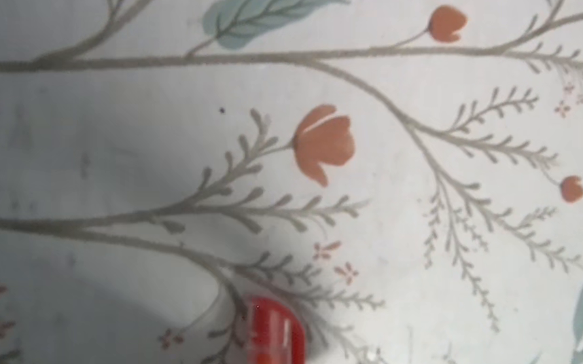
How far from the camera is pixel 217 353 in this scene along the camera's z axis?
9.9cm

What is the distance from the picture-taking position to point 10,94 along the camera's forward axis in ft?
0.253

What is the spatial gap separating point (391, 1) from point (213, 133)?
49 mm

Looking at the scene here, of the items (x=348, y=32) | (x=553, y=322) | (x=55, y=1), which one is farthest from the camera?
(x=553, y=322)

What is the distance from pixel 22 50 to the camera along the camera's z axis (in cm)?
7.7

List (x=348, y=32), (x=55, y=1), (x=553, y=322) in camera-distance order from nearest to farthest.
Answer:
(x=55, y=1) → (x=348, y=32) → (x=553, y=322)

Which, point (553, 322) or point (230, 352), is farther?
point (553, 322)

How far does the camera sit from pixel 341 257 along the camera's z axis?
0.349 feet

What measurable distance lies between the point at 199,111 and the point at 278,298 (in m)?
0.042

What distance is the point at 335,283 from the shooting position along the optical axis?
0.351 ft

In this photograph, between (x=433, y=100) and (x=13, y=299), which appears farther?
(x=433, y=100)

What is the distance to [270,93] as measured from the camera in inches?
3.71

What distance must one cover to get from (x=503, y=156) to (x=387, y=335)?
0.053m

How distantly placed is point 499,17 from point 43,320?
0.391 feet

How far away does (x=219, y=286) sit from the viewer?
97mm

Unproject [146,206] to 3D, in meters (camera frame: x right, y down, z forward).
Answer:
(-0.028, 0.004, 0.089)

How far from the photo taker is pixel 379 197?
0.108 metres

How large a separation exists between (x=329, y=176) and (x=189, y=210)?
0.103 feet

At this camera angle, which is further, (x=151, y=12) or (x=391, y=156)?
(x=391, y=156)

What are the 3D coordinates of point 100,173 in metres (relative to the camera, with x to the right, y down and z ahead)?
(-0.035, -0.002, 0.085)

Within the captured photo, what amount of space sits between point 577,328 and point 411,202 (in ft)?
0.240

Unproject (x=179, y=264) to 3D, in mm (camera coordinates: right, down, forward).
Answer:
(-22, 15, 93)

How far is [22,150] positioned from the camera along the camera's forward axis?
0.079 m
